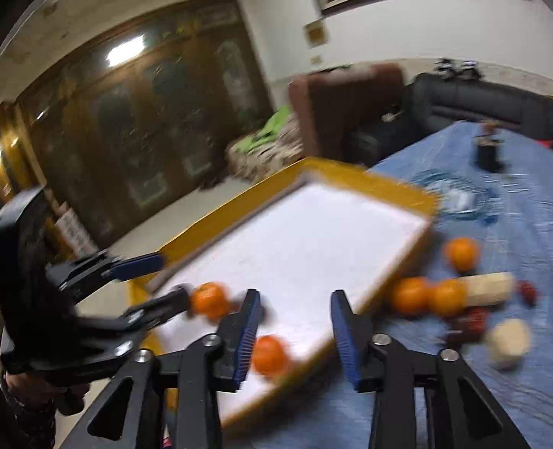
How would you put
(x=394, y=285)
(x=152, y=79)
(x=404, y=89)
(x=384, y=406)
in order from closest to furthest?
(x=384, y=406)
(x=394, y=285)
(x=404, y=89)
(x=152, y=79)

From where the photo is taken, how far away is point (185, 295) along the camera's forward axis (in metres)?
0.150

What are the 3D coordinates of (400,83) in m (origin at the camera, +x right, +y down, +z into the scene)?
(0.875, -1.043, 1.304)

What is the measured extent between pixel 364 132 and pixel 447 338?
1.290 meters

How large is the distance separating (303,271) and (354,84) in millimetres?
1322

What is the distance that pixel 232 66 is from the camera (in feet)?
8.226

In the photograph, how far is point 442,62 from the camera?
0.937 metres

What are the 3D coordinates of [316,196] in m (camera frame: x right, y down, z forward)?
(0.059, -0.042, 0.342)

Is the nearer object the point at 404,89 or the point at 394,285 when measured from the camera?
the point at 394,285

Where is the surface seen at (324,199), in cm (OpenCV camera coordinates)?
(6.8, -3.6, 33.1)

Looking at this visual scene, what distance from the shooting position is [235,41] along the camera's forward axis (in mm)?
2353

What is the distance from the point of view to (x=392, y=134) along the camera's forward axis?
1.152m

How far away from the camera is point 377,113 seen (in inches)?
51.28

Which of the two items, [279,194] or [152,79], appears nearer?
[279,194]

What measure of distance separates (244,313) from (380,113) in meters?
1.600

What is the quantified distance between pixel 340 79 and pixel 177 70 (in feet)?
7.094

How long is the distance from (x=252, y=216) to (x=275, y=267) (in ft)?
0.367

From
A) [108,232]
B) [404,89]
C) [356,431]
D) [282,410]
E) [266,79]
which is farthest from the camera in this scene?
[266,79]

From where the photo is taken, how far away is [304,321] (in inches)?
7.61

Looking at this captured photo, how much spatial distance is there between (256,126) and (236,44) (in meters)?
1.242

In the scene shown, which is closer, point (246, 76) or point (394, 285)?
point (394, 285)

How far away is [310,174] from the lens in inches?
14.56

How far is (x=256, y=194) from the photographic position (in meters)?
0.342
